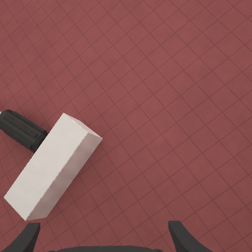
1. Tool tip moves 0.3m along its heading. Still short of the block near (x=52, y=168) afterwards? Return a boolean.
false
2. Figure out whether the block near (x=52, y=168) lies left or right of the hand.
left
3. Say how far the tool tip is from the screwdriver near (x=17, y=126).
around 17.5cm
